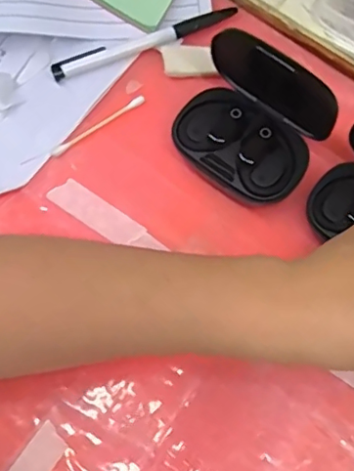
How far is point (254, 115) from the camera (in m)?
0.312
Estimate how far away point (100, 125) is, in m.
0.363
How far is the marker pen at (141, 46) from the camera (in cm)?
38.0
